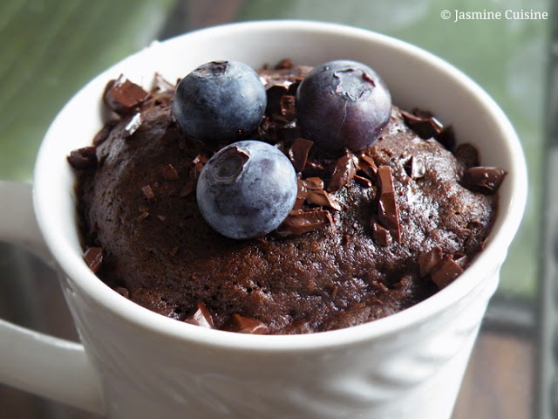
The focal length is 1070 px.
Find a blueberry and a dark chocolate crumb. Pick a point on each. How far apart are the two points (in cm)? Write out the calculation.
Blueberry: at (247, 189), depth ≈ 16.7 cm
Dark chocolate crumb: at (388, 202), depth ≈ 17.9 cm
Difference in the image plane ≈ 2.3 cm
Depth difference = 17.9 − 16.7 = 1.2 cm
Straight-line distance = √(difference in the image plane² + depth difference²) = √(2.3² + 1.2²) = 2.6 cm
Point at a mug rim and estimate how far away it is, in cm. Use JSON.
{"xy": [319, 337], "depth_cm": 15.6}
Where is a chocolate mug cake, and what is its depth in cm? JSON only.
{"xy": [326, 228], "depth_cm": 17.7}
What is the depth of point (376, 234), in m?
0.177
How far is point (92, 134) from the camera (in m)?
0.202
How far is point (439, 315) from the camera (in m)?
0.162
